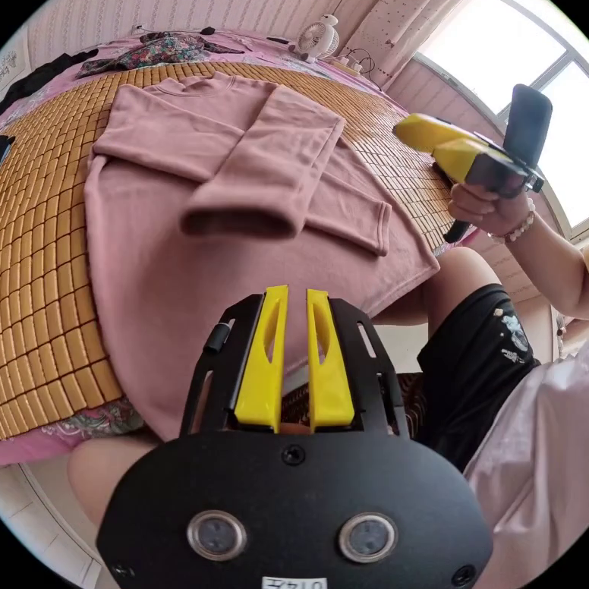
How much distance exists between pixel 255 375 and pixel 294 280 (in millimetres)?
241

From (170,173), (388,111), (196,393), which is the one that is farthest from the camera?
(388,111)

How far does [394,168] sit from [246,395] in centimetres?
77.5

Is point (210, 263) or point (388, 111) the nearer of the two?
point (210, 263)

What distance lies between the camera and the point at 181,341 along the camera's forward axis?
0.766 feet

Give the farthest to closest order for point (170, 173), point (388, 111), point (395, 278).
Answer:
point (388, 111), point (395, 278), point (170, 173)

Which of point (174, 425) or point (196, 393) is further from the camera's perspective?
point (174, 425)

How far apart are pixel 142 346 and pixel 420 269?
0.540 m

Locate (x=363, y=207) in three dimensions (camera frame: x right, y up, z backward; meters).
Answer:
(0.146, 0.183, -0.412)

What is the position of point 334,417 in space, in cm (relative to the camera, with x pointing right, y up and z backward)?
(1.3, -4.0, -6.2)

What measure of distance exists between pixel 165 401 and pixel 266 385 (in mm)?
219

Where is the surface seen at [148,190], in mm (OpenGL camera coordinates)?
(-234, 161, -268)

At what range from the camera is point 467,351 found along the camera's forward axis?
1.036 ft

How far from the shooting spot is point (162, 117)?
31.3 centimetres

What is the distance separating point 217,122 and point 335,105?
57.3 centimetres

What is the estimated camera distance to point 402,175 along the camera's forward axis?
0.589m

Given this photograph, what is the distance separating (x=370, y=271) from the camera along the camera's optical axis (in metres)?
0.370

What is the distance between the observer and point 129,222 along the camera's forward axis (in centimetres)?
24.6

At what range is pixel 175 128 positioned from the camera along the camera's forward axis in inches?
12.55

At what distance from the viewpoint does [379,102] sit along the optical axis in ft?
3.063

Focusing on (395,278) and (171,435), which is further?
(395,278)

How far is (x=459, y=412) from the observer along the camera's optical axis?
0.267 meters

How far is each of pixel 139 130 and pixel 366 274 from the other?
525mm
